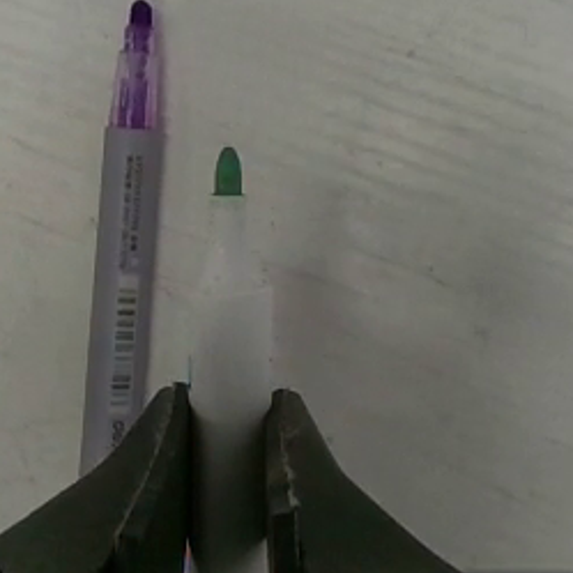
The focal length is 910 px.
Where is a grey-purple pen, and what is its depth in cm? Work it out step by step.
Pixel: (118, 355)
Edge pixels: (98, 236), (155, 240)
Apparent span = √((155 - 98)² + (240 - 236)²) = 57 px
True span ≈ 1.2 cm
Depth = focal length × true span / apparent span = 910 × 1.2 / 57 = 19.2 cm
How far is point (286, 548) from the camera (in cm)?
8.5
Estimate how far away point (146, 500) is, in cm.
9.7
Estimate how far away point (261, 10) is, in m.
0.180
